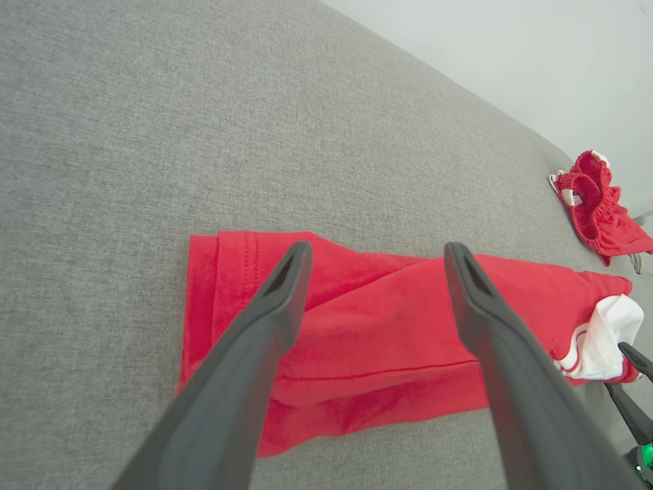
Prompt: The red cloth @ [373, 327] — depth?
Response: 6.6 in.

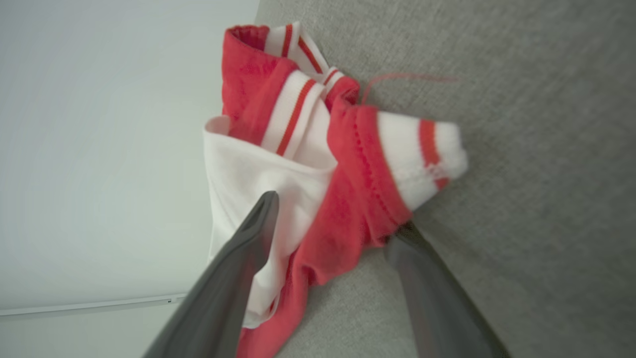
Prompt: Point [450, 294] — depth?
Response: 2.4 in.

